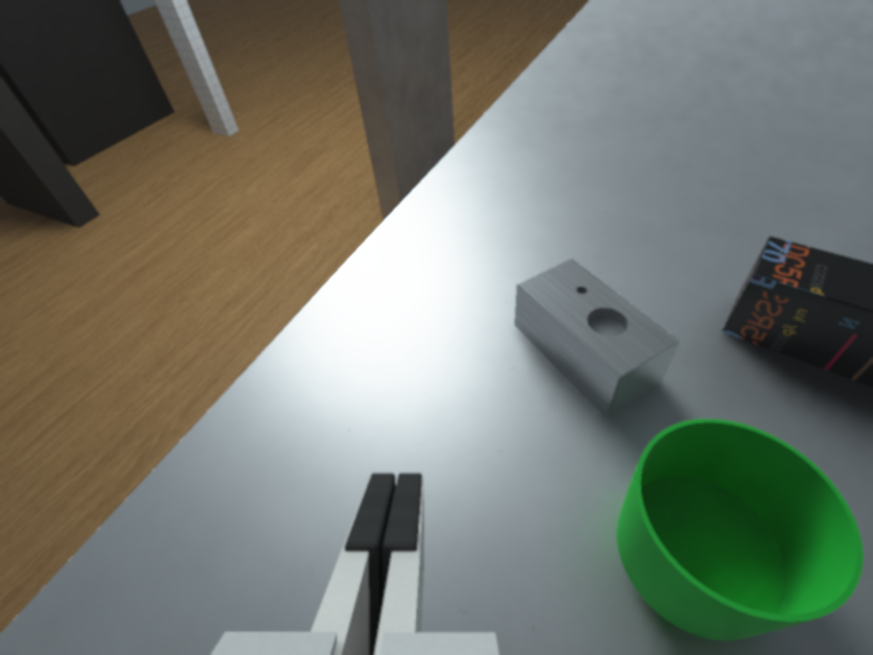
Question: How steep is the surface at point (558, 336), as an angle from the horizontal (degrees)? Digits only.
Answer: 90

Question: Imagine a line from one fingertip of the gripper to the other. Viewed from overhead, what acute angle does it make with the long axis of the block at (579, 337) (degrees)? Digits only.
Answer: 60

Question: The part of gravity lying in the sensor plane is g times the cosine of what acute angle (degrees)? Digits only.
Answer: 47

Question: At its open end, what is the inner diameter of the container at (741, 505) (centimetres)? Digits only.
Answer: 6.1

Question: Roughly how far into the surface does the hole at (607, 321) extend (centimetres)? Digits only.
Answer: 0.6

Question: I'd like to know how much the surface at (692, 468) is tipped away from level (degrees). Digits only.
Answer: 86

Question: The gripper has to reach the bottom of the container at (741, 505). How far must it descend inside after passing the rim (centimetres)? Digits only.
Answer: 4.0

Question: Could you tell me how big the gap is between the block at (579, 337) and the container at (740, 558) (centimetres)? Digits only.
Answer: 3.3

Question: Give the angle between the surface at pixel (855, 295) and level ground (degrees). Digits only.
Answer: 0

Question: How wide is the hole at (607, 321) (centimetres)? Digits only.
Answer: 1.9

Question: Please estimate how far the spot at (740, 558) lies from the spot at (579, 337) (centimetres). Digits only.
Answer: 10.4

